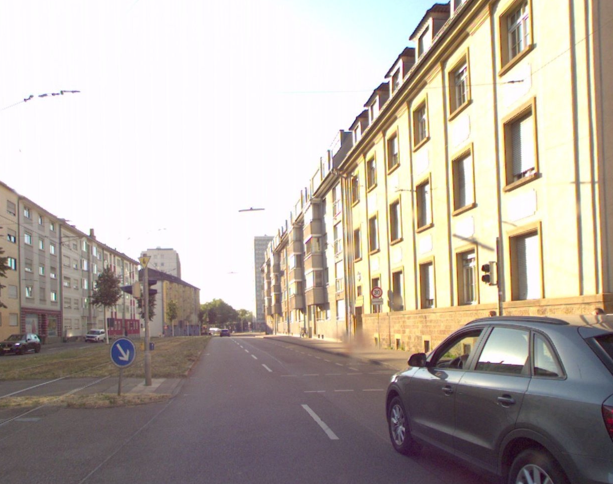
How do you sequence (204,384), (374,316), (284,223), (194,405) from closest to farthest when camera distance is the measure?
(194,405) → (204,384) → (374,316) → (284,223)

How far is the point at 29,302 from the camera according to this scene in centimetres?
4785

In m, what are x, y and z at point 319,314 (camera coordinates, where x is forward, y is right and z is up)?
(42.23, 0.91, -6.29)

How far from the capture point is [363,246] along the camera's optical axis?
97.6ft

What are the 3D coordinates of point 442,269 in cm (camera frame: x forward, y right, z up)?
(1982, 511, -118)

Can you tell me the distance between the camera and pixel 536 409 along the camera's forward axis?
3.27 metres

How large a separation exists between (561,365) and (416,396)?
6.49 ft

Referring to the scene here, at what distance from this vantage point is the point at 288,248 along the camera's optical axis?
60135 millimetres

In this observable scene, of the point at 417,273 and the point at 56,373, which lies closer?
the point at 56,373

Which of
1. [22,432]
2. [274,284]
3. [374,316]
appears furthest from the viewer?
[274,284]

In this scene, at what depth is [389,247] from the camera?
25634 mm

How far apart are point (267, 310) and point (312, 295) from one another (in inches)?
1530

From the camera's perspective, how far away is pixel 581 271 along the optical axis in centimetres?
1279

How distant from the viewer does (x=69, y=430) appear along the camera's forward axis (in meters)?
6.53

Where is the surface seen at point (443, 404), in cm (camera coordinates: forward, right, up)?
(460, 127, -152)

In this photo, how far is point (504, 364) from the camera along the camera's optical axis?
4.01 metres

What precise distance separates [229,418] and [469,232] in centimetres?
1271

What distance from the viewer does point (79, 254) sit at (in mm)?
65962

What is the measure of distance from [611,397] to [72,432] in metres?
6.54

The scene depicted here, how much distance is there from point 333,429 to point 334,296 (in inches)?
1155

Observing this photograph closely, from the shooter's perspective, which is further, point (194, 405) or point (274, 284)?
point (274, 284)

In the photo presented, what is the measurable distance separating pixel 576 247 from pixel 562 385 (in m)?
10.9
